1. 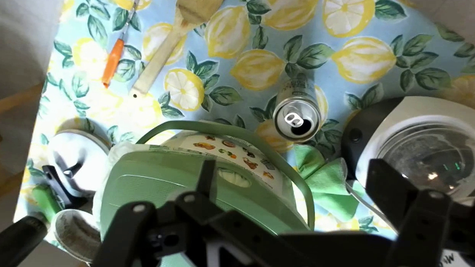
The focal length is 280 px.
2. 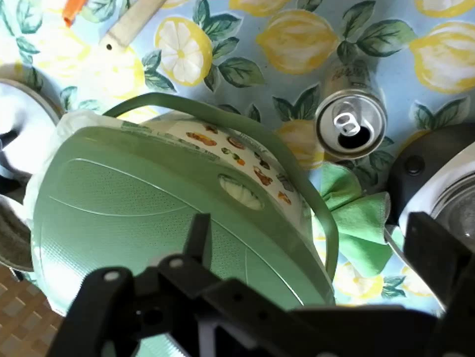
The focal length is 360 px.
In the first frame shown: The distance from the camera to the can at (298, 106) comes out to three hundred eighteen millimetres.
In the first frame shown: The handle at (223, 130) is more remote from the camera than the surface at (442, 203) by three hundred sixteen millimetres.
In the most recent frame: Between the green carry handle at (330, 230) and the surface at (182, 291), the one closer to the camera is the surface at (182, 291).
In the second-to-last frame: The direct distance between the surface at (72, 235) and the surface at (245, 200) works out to five hundred ninety-four millimetres.
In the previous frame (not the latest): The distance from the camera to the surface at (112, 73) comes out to five hundred fifteen millimetres.
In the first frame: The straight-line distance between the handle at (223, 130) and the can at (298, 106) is one hundred forty-two millimetres.
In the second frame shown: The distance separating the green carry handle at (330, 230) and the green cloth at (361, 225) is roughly sixty-eight millimetres.
